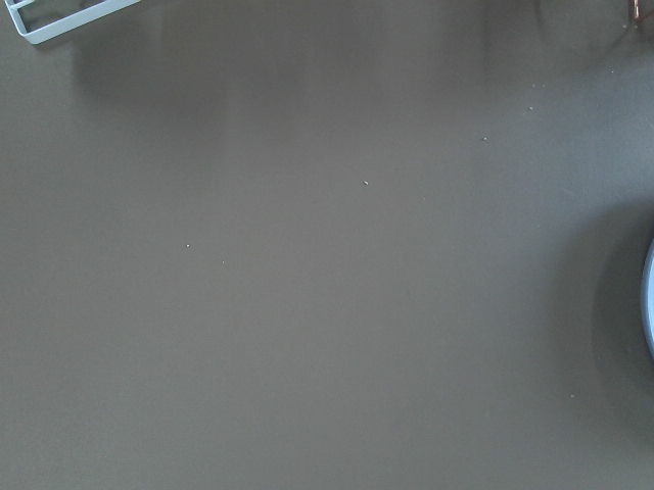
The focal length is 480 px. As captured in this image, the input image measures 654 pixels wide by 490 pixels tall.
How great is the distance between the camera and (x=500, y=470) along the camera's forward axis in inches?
14.61

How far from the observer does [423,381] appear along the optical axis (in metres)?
0.371

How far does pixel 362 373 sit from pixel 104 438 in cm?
20.1

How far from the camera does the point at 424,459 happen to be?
1.209 ft

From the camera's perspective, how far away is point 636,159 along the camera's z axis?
15.23 inches

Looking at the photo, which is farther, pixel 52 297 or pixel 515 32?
pixel 515 32

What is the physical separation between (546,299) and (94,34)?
413 millimetres

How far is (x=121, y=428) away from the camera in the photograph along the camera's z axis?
359 mm

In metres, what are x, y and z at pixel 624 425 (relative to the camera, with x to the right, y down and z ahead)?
(0.237, 0.142, 0.377)

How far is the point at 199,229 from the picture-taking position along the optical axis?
368 millimetres

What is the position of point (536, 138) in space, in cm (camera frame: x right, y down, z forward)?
(16.9, -8.9, 38.4)

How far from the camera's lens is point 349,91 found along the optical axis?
378 millimetres

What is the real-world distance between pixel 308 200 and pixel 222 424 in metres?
0.184

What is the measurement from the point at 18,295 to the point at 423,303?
31.0 centimetres

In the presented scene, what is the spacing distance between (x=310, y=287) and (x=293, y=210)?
0.201 ft

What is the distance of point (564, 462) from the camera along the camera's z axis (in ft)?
1.226

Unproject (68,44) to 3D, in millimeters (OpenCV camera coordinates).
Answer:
(-201, -159, 369)

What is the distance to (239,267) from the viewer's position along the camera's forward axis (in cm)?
36.8

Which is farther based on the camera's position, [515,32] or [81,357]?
[515,32]

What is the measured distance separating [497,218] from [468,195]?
0.030 meters
